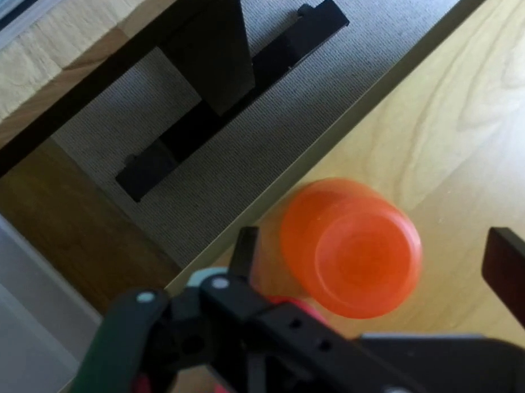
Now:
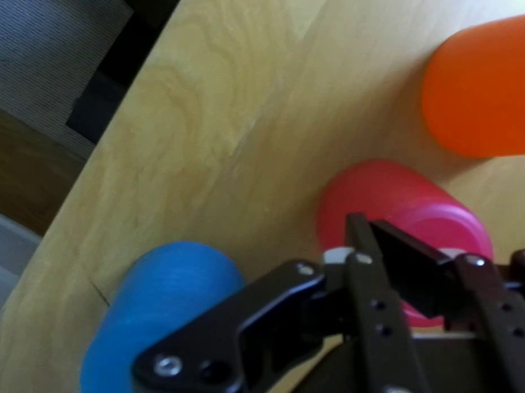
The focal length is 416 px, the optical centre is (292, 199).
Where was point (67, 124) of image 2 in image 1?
[116, 178]
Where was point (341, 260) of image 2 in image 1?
on the gripper
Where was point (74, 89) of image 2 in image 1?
[131, 145]
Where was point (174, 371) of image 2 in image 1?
on the gripper
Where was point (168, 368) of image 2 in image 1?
on the gripper
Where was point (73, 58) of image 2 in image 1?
[138, 118]
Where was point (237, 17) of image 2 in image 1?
hidden
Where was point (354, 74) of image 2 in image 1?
hidden
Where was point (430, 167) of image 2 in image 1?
hidden
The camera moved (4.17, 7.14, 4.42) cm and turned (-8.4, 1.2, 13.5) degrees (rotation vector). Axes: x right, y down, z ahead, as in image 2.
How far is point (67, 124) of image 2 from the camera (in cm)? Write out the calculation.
Match in image 1: (116, 178)
Lens distortion: small
Without the rotation = (116, 178) rotated by (8.4, -1.2, -13.5) degrees = (96, 160)
Disparity in y = 160 - 124 = 36 px
Pixels from centre = 160 - 199 = -39 px
Depth = (focal length × move down - pixels from centre × move ahead) / disparity = (416 × 7.14 - (-39) × 4.42) / 36 = (2970.24 - (-172.38)) / 36 = 3142.62 / 36 = 87.3 cm
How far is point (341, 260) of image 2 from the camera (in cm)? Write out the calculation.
Match in image 1: it moves with the camera, so can't triangulate
Depth ≈ 13.7 cm
